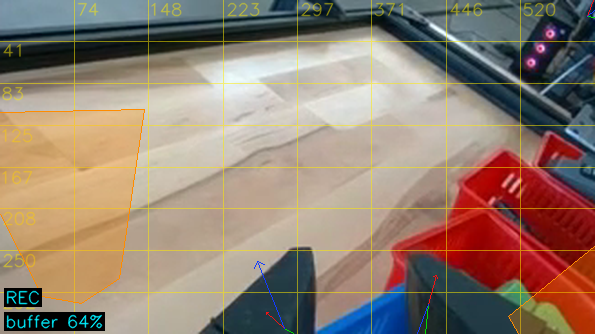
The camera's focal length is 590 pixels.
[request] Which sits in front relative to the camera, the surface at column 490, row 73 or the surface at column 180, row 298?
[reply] That would be the surface at column 180, row 298.
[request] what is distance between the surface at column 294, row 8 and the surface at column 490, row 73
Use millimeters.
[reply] That's roughly 243 millimetres.
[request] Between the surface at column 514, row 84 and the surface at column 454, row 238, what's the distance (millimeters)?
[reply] The distance is about 395 millimetres.
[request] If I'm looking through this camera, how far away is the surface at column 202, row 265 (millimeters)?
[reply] It's roughly 301 millimetres from the lens.
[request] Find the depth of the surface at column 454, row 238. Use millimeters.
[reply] Depth: 343 millimetres.
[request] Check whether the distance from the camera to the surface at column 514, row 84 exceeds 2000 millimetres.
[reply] No
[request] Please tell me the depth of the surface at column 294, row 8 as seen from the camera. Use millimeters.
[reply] Maybe 647 millimetres.
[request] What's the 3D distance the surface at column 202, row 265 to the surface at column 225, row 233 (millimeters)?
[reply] About 30 millimetres apart.
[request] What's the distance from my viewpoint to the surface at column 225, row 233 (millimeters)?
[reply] The camera is 326 millimetres from the surface at column 225, row 233.
